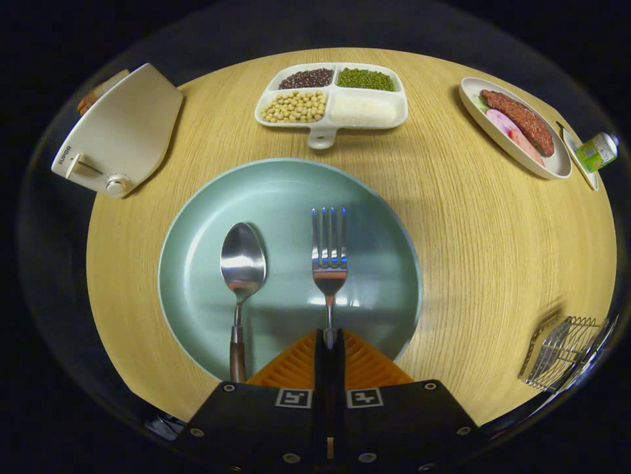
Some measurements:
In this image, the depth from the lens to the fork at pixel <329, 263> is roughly 14.4cm.
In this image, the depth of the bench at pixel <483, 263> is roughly 14.7cm.
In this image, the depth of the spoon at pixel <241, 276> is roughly 15.5cm.
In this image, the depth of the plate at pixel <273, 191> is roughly 17.1cm.
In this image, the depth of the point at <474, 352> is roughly 13.3cm.
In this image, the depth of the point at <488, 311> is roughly 13.8cm.
